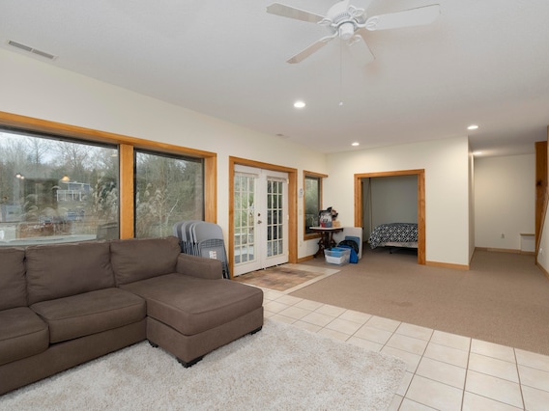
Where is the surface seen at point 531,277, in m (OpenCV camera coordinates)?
(4.52, 1.27, 4.98)

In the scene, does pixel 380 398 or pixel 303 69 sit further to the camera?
pixel 303 69

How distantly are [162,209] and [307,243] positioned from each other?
368 cm

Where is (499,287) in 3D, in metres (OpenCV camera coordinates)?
(3.51, 1.27, 4.41)

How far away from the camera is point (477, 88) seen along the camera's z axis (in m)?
3.31

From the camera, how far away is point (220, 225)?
453cm

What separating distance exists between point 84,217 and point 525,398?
4219mm

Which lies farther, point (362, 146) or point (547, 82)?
point (362, 146)

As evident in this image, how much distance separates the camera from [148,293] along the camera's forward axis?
2.58 m

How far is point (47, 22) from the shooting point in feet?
7.18

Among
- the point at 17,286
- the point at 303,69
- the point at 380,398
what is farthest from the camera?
the point at 303,69

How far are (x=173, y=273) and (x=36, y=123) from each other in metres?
2.02

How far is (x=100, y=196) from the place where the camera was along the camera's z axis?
132 inches

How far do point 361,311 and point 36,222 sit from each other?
3.70 metres

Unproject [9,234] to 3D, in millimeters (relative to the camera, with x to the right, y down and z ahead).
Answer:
(-2572, 286, 2776)

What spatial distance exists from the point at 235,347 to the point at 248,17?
2.70 meters

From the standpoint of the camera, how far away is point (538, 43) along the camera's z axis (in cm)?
242

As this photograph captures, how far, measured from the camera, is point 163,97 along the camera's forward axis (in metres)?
3.67

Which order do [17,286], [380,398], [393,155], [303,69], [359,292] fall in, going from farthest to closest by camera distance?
[393,155], [359,292], [303,69], [17,286], [380,398]

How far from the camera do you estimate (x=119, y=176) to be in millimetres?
3486

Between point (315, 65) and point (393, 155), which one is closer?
point (315, 65)

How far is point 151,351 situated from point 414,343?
7.71 ft

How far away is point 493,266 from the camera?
584 centimetres
